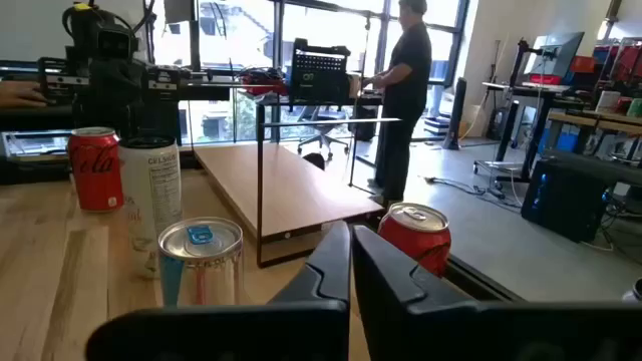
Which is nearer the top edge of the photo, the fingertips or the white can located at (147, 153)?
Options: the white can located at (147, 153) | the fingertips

the white can located at (147, 153)

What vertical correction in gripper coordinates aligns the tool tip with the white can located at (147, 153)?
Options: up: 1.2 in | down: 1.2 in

down: 1.2 in

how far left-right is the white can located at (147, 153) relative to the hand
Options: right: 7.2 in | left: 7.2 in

left: 7.2 in

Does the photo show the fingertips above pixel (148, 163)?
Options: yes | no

no

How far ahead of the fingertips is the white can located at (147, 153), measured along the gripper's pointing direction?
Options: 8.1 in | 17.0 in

8.1 in

